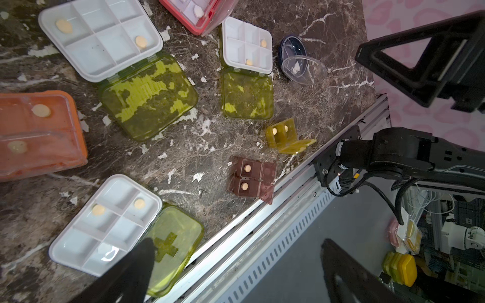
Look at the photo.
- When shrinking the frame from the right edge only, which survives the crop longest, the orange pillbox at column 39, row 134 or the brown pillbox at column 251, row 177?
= the orange pillbox
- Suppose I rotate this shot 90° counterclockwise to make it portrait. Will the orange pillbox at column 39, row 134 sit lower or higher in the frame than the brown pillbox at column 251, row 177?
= lower
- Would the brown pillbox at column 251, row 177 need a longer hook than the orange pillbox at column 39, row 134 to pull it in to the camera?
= yes
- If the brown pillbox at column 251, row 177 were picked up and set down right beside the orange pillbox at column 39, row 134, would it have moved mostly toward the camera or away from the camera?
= toward the camera
